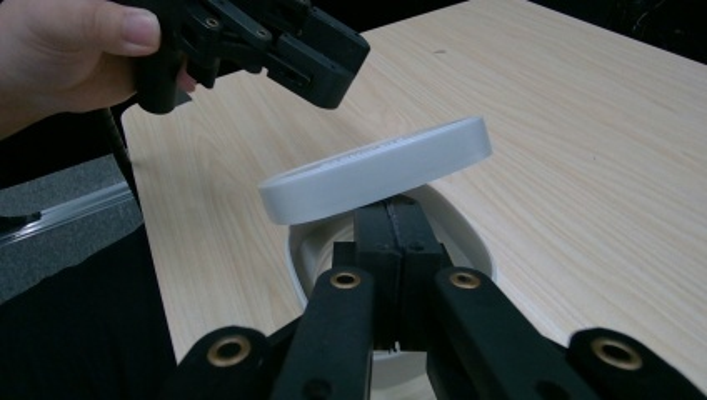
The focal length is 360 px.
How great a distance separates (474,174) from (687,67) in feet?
1.035

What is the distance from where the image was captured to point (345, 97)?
40.5cm

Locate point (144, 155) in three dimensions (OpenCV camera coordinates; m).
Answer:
(-0.206, -0.043, 0.356)

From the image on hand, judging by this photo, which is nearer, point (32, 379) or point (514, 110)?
point (32, 379)

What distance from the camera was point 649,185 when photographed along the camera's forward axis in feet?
0.957

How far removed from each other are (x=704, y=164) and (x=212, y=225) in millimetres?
414

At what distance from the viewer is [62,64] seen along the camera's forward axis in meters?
0.197

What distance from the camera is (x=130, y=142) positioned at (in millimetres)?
373

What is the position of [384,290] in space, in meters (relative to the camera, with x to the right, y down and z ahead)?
(0.007, 0.020, 0.079)

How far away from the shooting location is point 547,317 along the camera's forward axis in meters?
0.224

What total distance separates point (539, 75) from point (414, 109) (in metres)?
0.159

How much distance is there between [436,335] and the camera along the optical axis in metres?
0.073

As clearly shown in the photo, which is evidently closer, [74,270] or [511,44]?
[74,270]

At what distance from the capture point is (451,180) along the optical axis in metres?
0.309

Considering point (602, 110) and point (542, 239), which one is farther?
point (602, 110)

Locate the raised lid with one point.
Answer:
[374,167]

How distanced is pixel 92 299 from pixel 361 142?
0.908ft

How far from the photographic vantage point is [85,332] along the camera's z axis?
29.6 centimetres
